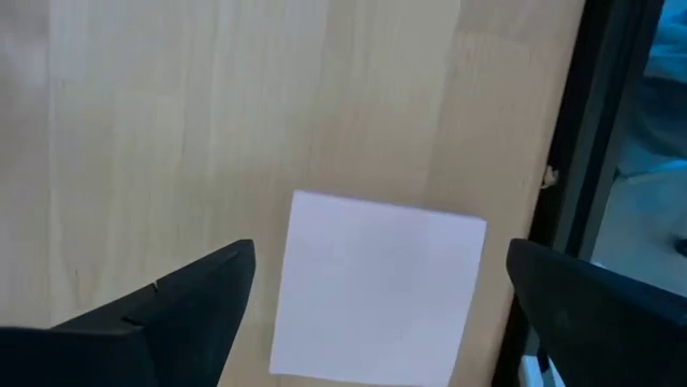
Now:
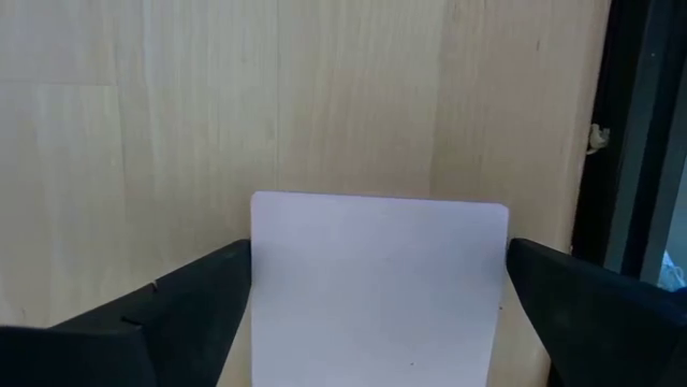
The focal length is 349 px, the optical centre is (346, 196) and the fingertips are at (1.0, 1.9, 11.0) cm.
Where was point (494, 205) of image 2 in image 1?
[476, 220]
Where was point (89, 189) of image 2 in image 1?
[150, 176]
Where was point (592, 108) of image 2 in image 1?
[547, 153]
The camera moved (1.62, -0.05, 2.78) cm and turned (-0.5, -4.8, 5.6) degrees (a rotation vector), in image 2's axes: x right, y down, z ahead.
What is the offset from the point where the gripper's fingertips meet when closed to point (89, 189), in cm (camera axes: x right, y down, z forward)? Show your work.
In image 1: (150, 176)
Lens distortion: small
With the camera's turn undone = (150, 176) rotated by (0.5, 4.8, -5.6) degrees = (186, 191)
Parallax in x = 186 - 89 = 97 px
Pixels from centre = 186 - 346 = -160 px
Depth = (focal length × move right - pixels from centre × move ahead) / parallax = (349 × 1.62 - (-160) × 2.78) / 97 = (565.38 - (-444.8)) / 97 = 1010.18 / 97 = 10.4 cm
Right of the camera = (x - centre x) × depth / focal length = (89 - 346) × 10.4 / 349 = -7.7 cm
Down from the camera = (y - centre y) × depth / focal length = (189 - 196) × 10.4 / 349 = -0.2 cm
From the fingertips = (right, down, depth) - fingertips = (-7.7, -0.2, 10.4) - (1.0, 1.9, 11.0) = (-8.7, -2.1, -0.6) cm
Between the fingers? no
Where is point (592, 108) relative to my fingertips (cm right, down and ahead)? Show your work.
In image 1: (547, 153)
Lens distortion: small, but there's too little parallax to triangulate reliably
Depth by eye ≈ 10.5 cm
Right of the camera = (x - centre x) × depth / focal length = (592 - 346) × 10.5 / 349 = 7.4 cm
Down from the camera = (y - centre y) × depth / focal length = (108 - 196) × 10.5 / 349 = -2.6 cm
From the fingertips = (right, down, depth) - fingertips = (7.4, -2.6, 10.5) - (1.0, 1.9, 11.0) = (6.4, -4.5, -0.5) cm
Between the fingers? no
